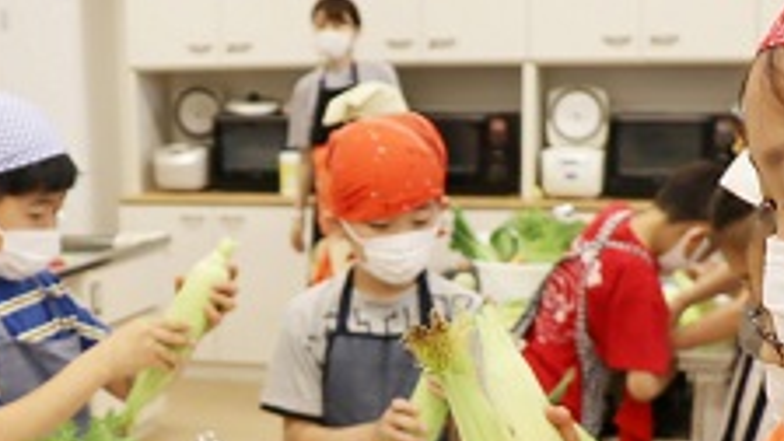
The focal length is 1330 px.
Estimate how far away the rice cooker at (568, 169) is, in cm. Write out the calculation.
Edges: (540, 172), (604, 172)
True size ≈ 32.8 cm
Apparent size = 604 - 540 = 64 px
Depth = focal length · true size / apparent size = 1330 · 32.8 / 64 = 681.6 cm
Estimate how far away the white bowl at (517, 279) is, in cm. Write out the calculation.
Edges: (473, 265), (551, 267)
True size ≈ 21.9 cm
Apparent size = √((551 - 473)² + (267 - 265)²) = 78 px
Depth = focal length · true size / apparent size = 1330 · 21.9 / 78 = 373.4 cm
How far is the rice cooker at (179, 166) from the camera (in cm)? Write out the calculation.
Edges: (151, 166), (209, 166)
True size ≈ 33.0 cm
Apparent size = 209 - 151 = 58 px
Depth = focal length · true size / apparent size = 1330 · 33.0 / 58 = 756.7 cm
